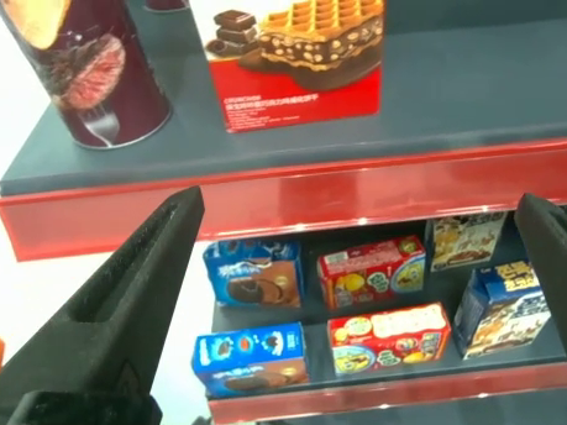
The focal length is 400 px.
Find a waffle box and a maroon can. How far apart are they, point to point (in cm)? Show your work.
Waffle box: at (293, 51), depth ≈ 20.5 cm
Maroon can: at (75, 36), depth ≈ 18.9 cm
Difference across the image ≈ 10.2 cm
Depth difference = 20.5 − 18.9 = 1.6 cm
Total distance = √(difference across the image² + depth difference²) = √(10.2² + 1.6²) = 10.3 cm
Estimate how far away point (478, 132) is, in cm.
21.7
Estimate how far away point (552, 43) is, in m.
0.287
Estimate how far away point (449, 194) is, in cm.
22.7
